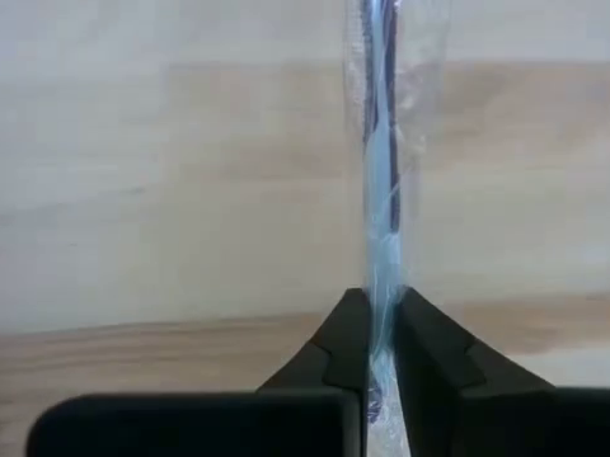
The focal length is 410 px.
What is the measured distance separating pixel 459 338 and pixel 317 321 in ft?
0.316

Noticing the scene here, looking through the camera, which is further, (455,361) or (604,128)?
(604,128)

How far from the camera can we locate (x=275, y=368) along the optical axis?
0.168m

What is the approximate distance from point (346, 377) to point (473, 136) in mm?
127

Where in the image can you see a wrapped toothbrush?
(376,191)

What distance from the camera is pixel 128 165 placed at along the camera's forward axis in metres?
0.148

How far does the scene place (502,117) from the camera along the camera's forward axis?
15.5 cm

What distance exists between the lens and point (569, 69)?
153 millimetres

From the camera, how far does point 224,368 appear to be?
0.166m

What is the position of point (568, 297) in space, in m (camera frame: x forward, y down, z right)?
(0.173, 0.031, 0.118)

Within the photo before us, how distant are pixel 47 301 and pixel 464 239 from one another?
159mm

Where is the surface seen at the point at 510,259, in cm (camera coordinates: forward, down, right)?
(16.7, 1.3, 8.7)

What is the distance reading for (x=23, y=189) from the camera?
14.7 cm

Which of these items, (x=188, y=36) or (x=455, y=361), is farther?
(x=188, y=36)

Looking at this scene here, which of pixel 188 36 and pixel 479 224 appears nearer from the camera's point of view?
pixel 188 36

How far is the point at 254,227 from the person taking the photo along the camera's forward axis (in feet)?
0.509

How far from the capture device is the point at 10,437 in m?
0.164

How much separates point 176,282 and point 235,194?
0.040m
